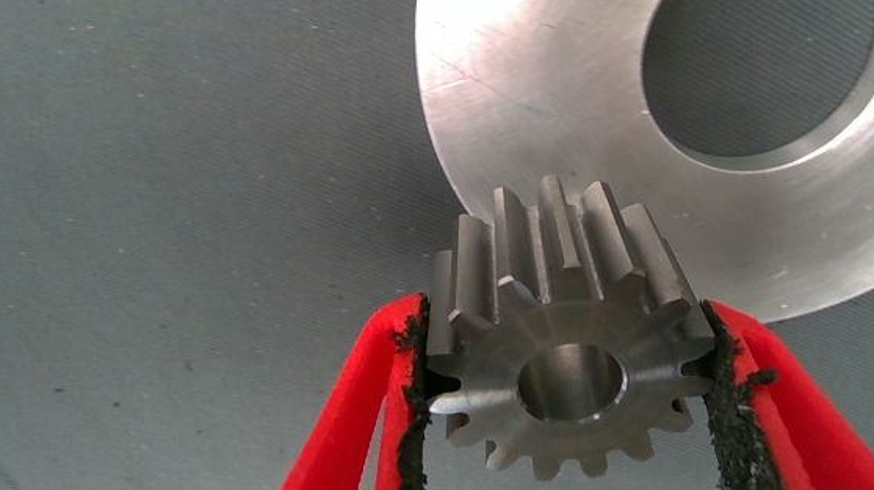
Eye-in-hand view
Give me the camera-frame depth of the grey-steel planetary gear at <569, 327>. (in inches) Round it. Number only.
3
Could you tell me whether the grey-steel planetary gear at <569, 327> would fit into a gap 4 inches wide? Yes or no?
yes
